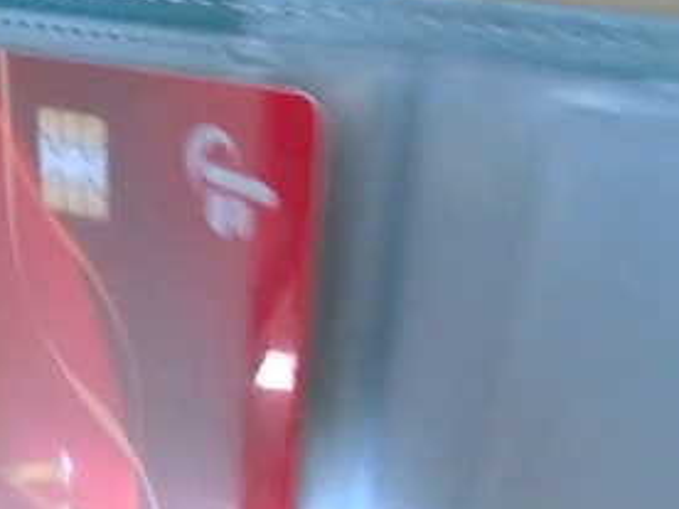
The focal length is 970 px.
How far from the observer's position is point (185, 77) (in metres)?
0.10

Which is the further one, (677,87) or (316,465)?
(316,465)

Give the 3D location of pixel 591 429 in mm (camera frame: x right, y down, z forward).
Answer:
(25, 18, 100)

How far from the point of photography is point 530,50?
91 millimetres

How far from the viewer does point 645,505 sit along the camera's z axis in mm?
100

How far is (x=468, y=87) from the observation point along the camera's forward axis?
93mm

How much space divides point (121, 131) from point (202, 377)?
28mm

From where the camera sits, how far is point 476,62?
0.304 ft

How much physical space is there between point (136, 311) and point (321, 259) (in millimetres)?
21

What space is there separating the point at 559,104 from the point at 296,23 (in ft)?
0.09

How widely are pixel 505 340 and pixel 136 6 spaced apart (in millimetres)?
51

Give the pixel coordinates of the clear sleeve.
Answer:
[640,367]

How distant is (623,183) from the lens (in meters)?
0.09

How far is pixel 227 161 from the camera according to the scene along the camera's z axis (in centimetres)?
9.5

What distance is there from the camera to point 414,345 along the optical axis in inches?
4.08

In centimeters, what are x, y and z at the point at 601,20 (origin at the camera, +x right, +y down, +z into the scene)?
(2.2, -2.0, 8.8)
